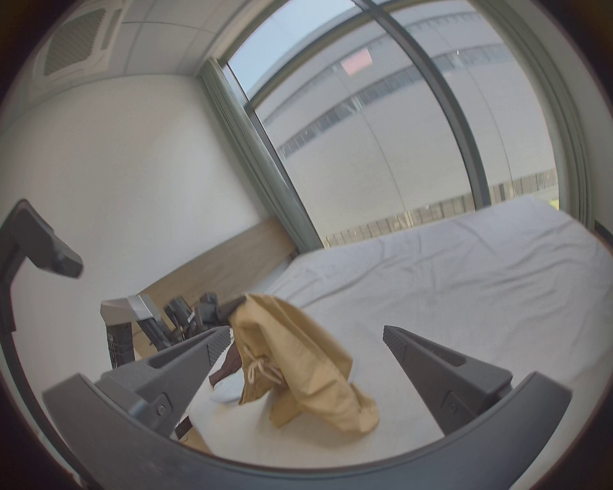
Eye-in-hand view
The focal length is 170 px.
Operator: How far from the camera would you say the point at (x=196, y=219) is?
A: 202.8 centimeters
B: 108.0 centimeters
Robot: B
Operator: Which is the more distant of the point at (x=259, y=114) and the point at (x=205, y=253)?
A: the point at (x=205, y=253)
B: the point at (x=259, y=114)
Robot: B
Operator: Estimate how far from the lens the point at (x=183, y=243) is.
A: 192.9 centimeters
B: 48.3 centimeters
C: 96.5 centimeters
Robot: C
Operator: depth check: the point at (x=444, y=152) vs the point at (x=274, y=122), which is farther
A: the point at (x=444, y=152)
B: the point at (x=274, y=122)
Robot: B
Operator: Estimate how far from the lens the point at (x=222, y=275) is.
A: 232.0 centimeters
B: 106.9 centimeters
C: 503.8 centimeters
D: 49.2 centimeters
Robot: B
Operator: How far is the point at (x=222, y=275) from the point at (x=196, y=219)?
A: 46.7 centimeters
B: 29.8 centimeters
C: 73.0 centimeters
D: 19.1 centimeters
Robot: A
